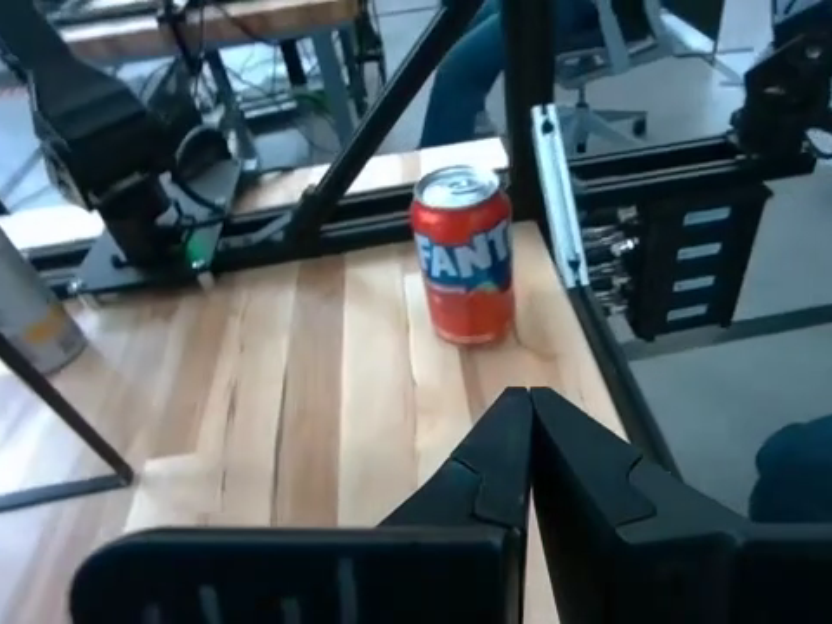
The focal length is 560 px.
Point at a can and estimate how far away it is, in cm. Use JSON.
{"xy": [460, 205], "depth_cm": 34.8}
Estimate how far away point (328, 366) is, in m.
0.43
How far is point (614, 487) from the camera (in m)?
0.07
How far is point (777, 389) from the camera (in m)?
1.45
